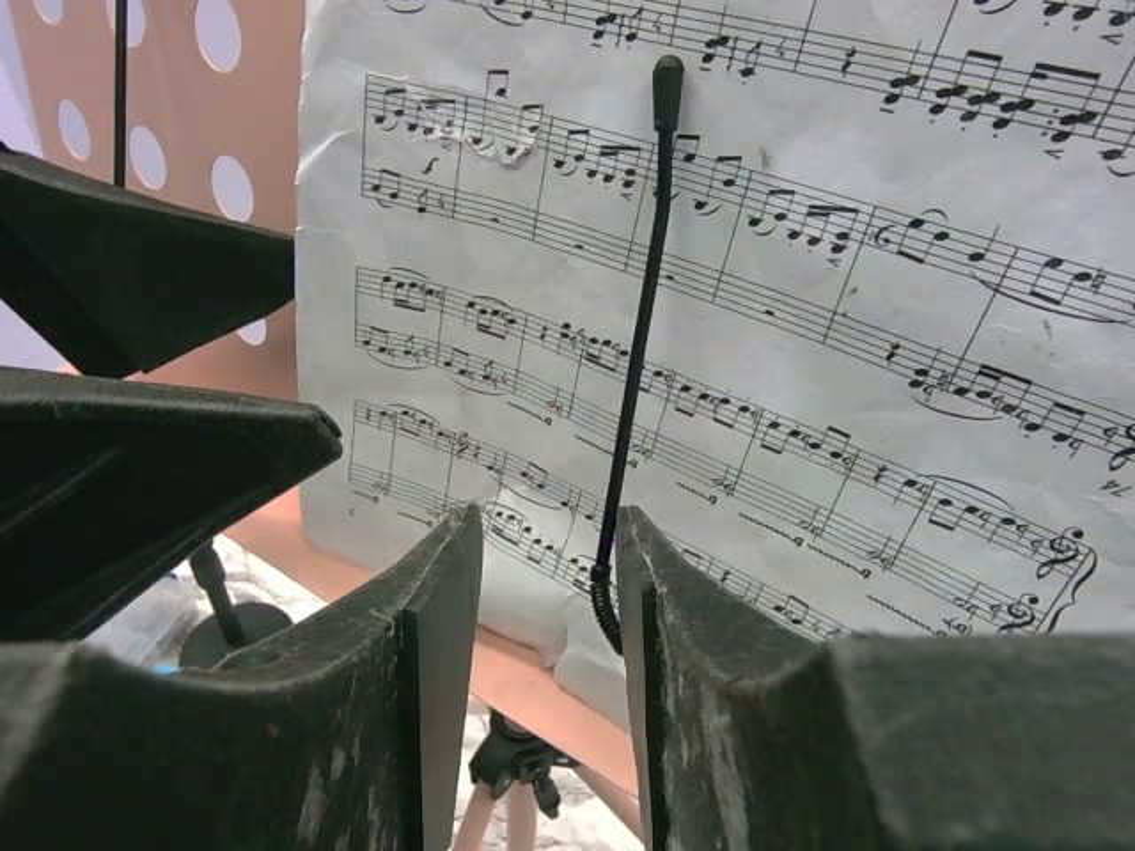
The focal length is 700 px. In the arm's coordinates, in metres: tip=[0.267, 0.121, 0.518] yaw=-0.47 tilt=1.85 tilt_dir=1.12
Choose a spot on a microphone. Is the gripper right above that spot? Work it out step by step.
Microphone: at (667, 71)
Where the gripper would land: (539, 721)
Offset right in the picture ≈ 0.020 m
Offset up in the picture ≈ 0.038 m
Picture right, in the arm's axes = (cos(yaw), sin(yaw)) = (cos(-0.47), sin(-0.47)) = (0.892, -0.453)
Picture up, in the arm's axes = (-sin(yaw), cos(yaw)) = (0.453, 0.892)
Move = offset right × picture right + offset up × picture up = 0.020 × (0.892, -0.453) + 0.038 × (0.453, 0.892) = (0.035, 0.025) m
Goal = tip + move = (0.267, 0.121) + (0.035, 0.025) = (0.302, 0.146) m
Length of the move = √(0.035² + 0.025²) = 0.043 m
Lined up (within 0.02 m)? 0.043 ≥ 0.02, so no
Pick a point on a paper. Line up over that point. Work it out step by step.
Paper: at (884, 424)
Where the gripper would land: (539, 721)
Offset right in the picture ≈ 0.070 m
Offset up in the picture ≈ 0.010 m
Picture right, in the arm's axes = (cos(yaw), sin(yaw)) = (cos(-0.47), sin(-0.47)) = (0.892, -0.453)
Picture up, in the arm's axes = (-sin(yaw), cos(yaw)) = (0.453, 0.892)
Move = offset right × picture right + offset up × picture up = 0.070 × (0.892, -0.453) + 0.010 × (0.453, 0.892) = (0.067, -0.023) m
Goal = tip + move = (0.267, 0.121) + (0.067, -0.023) = (0.334, 0.098) m
Length of the move = √(0.067² + (-0.023)²) = 0.071 m
Lined up already (within 0.02 m)? 0.071 ≥ 0.02, so no
